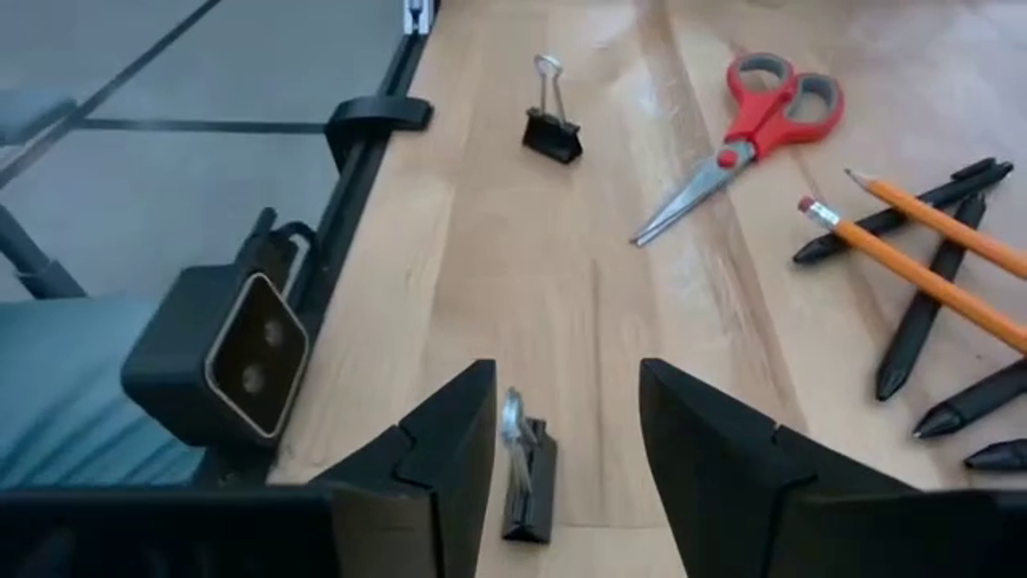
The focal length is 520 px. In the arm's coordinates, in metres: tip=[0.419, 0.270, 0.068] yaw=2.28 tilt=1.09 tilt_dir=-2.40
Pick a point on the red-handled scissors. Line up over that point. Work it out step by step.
Red-handled scissors: pixel (767, 127)
Going straight down, the gripper lands at: (565, 506)
Gap right in the image: about 0.125 m
Gap up in the image: about 0.199 m
Image right, in the arm's axes = (cos(yaw), sin(yaw)) = (cos(2.28), sin(2.28)) = (-0.651, 0.759)
Image up, in the arm's axes = (-sin(yaw), cos(yaw)) = (-0.759, -0.651)
Move = gap right * image right + gap up * image up = 0.125 * (-0.651, 0.759) + 0.199 * (-0.759, -0.651) = (-0.232, -0.035) m
Target = tip + move = (0.419, 0.270) + (-0.232, -0.035) = (0.187, 0.235) m
Distance to move = sqrt((-0.232)^2 + (-0.035)^2) = 0.235 m
Lined up to begin with (within 0.02 m)? 0.235 >= 0.02, so no
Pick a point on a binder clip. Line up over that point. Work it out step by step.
Binder clip: pixel (530, 443)
Going straight down, the gripper lands at: (565, 506)
Gap right in the image: about -0.010 m
Gap up in the image: about 0.015 m
Image right, in the arm's axes = (cos(yaw), sin(yaw)) = (cos(2.28), sin(2.28)) = (-0.651, 0.759)
Image up, in the arm's axes = (-sin(yaw), cos(yaw)) = (-0.759, -0.651)
Move = gap right * image right + gap up * image up = -0.010 * (-0.651, 0.759) + 0.015 * (-0.759, -0.651) = (-0.005, -0.017) m
Target = tip + move = (0.419, 0.270) + (-0.005, -0.017) = (0.414, 0.253) m
Distance to move = sqrt((-0.005)^2 + (-0.017)^2) = 0.018 m
Lined up to begin with (within 0.02 m)? 0.018 < 0.02, so yes
